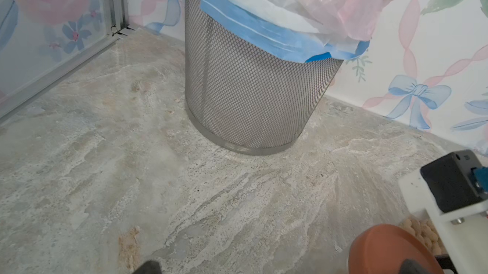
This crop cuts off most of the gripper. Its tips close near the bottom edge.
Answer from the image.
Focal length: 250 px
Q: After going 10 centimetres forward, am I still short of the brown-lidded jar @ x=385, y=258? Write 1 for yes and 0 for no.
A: 0
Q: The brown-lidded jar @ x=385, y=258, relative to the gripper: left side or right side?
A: The answer is right.
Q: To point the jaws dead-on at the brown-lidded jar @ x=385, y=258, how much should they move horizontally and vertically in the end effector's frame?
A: Move 8.6 centimetres to the right and 9.2 centimetres down.
